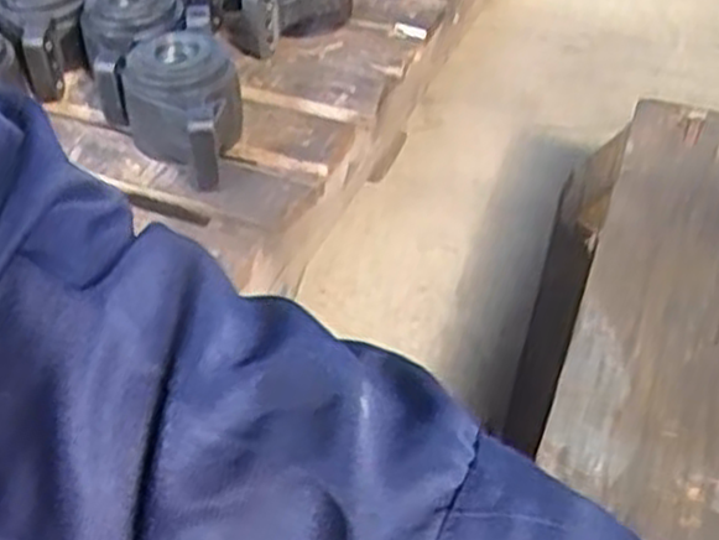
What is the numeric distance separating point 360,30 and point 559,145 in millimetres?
279

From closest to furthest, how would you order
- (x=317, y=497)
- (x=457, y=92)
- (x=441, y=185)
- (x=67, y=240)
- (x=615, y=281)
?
(x=317, y=497) < (x=67, y=240) < (x=615, y=281) < (x=441, y=185) < (x=457, y=92)

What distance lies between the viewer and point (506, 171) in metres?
1.123

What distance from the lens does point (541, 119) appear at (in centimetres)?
122.7

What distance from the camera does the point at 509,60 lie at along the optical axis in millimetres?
1319

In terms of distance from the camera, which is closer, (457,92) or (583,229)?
(583,229)

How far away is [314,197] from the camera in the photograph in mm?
959

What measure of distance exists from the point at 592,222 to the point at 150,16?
522 mm

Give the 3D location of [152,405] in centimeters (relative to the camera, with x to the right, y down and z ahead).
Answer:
(-5.1, 3.3, 22.9)

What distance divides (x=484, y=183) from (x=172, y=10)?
0.410 m

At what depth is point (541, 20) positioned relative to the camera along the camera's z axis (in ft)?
4.571

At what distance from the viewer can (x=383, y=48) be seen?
114.5 centimetres

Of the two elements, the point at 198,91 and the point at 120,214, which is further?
the point at 198,91

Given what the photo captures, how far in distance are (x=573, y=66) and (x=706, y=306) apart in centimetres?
59.2

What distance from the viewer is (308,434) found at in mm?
217

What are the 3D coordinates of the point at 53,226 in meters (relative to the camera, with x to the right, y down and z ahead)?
(-0.085, -0.012, 0.256)

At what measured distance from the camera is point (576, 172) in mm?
1131

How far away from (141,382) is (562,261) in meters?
0.794

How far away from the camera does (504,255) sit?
1.070 m

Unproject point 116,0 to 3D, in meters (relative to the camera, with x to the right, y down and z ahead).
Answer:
(-0.270, -0.300, 1.039)

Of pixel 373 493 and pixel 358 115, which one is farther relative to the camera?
pixel 358 115

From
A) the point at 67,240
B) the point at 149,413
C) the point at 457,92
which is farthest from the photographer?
the point at 457,92

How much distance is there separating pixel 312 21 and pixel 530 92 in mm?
311
